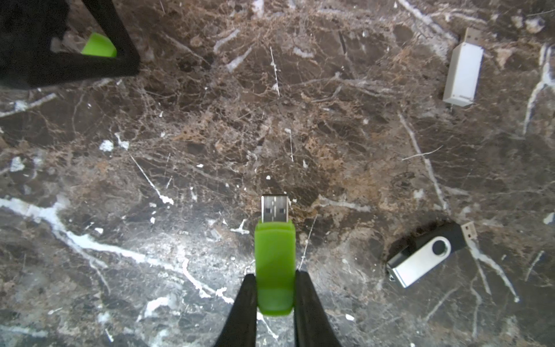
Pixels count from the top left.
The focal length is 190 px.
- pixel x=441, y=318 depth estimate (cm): 16
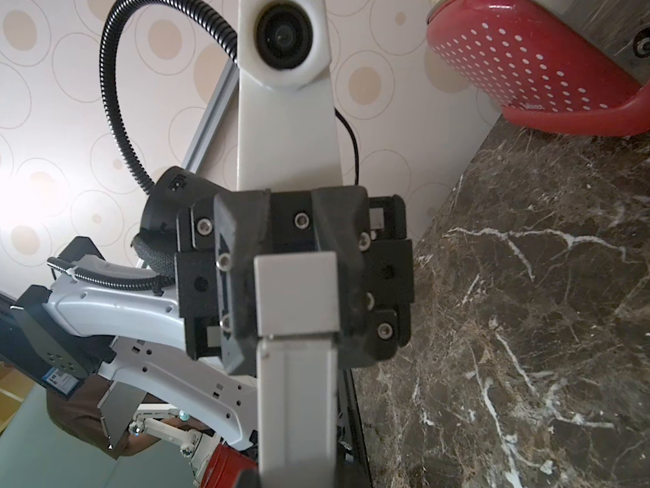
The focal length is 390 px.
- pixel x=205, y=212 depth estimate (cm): 16
